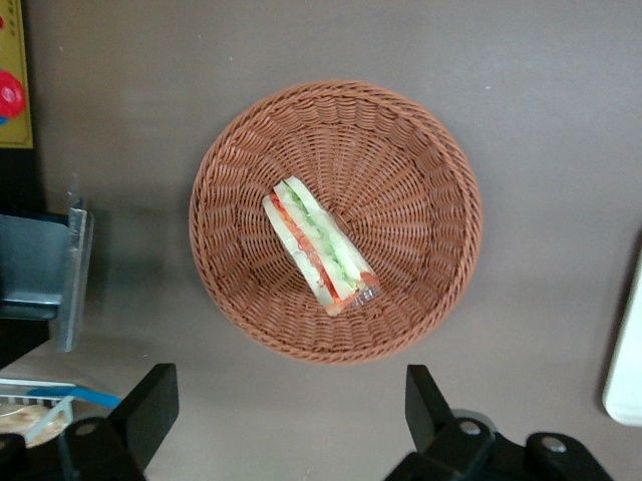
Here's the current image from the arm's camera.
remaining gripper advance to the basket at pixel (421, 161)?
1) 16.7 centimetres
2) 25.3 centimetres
2
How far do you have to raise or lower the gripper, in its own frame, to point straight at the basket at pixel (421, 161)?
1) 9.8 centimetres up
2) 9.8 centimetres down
1
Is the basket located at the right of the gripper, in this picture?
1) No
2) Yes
2
